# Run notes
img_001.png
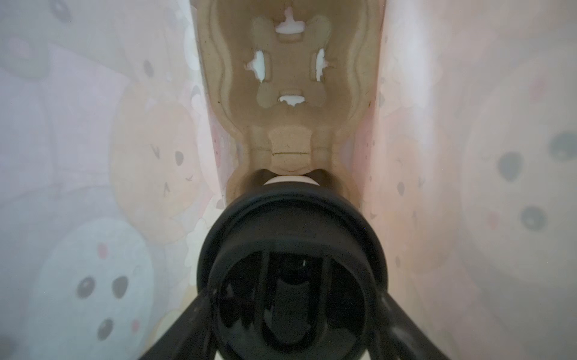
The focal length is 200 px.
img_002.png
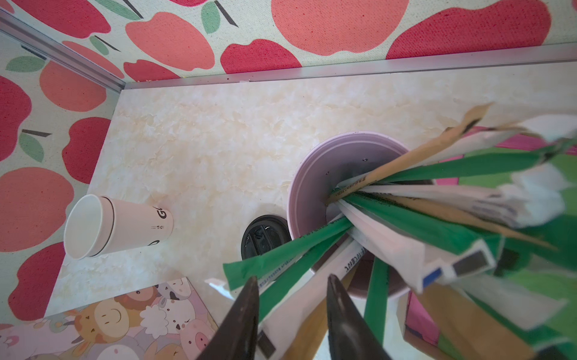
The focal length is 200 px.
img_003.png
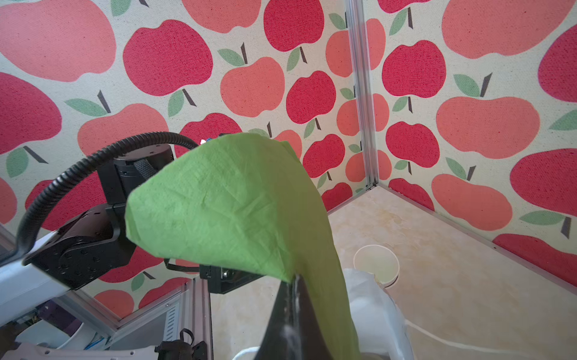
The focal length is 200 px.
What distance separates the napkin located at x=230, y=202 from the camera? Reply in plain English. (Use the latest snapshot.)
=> Estimated at 0.09 metres.
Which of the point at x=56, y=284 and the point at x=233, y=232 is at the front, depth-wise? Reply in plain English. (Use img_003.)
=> It looks like the point at x=233, y=232 is nearer.
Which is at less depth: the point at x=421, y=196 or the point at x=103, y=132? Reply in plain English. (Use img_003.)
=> The point at x=103, y=132.
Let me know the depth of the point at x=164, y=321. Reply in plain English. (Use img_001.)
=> Depth: 0.14 metres.
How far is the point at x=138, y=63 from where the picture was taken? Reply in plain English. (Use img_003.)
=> It's about 0.45 metres away.
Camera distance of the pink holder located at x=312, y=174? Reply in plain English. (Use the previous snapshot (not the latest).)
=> That's 0.18 metres.
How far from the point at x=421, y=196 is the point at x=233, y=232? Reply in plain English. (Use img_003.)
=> They're about 0.74 metres apart.
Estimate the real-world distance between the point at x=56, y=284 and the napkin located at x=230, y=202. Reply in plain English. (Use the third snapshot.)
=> Estimated: 0.24 metres.
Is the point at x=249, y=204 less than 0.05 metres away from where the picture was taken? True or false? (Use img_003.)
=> false
